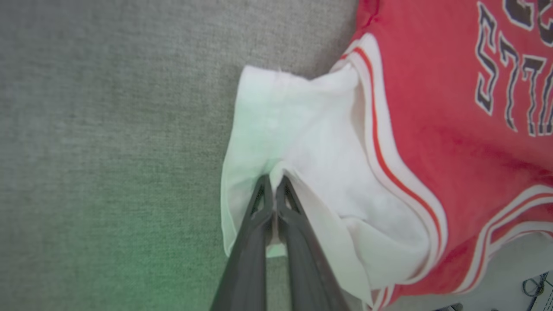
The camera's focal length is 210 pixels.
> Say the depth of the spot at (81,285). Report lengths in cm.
Maybe 8.8 cm.
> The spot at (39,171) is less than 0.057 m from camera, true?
Nope
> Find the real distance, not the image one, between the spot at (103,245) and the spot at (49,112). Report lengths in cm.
About 5.8 cm, straight-line.
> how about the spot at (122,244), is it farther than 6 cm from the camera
Yep
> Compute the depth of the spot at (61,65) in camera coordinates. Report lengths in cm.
The camera is 7.6 cm from the spot at (61,65).
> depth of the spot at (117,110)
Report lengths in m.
It's about 0.083 m away.
